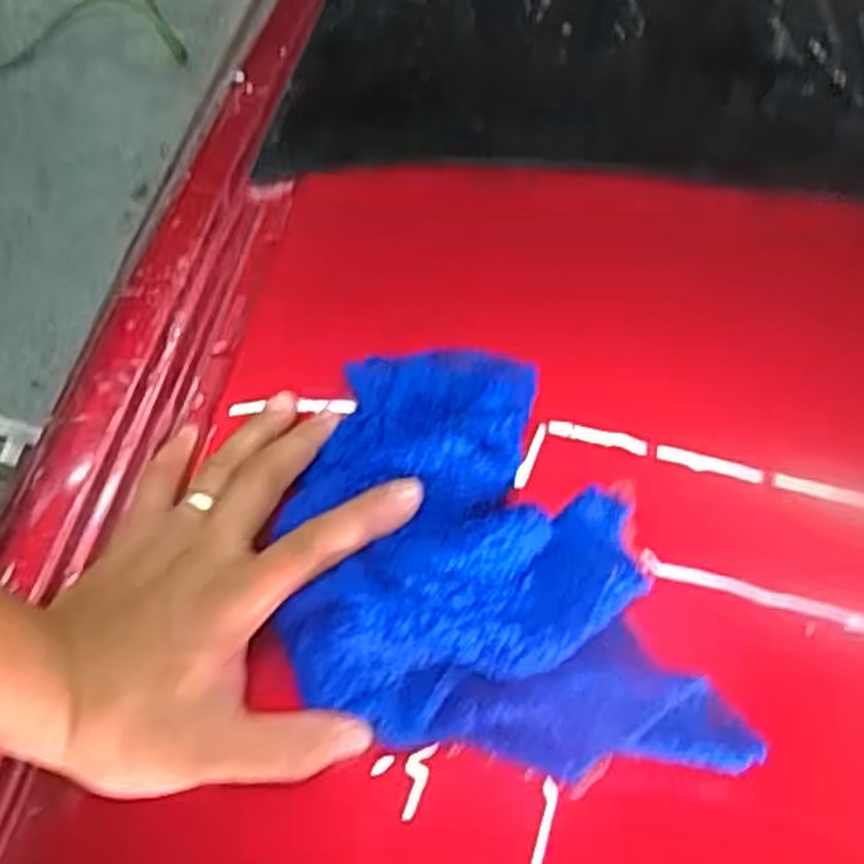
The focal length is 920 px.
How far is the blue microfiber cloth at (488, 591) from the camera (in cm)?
38.9
